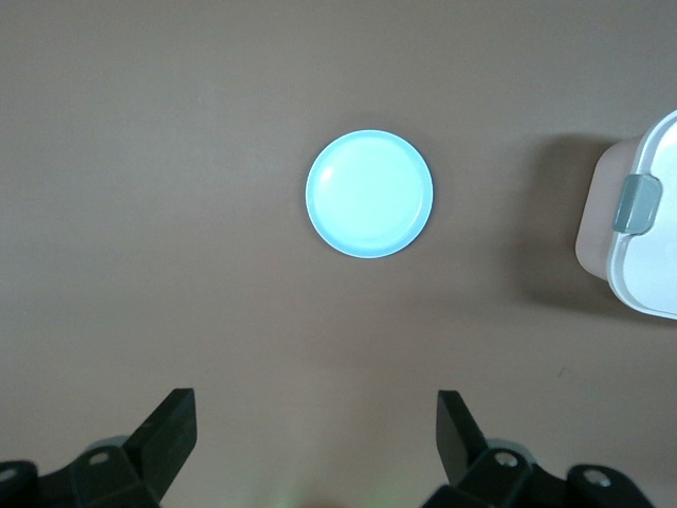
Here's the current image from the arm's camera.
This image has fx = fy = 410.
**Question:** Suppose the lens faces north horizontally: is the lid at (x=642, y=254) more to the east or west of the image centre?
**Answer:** East.

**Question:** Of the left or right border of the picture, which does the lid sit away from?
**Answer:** Left.

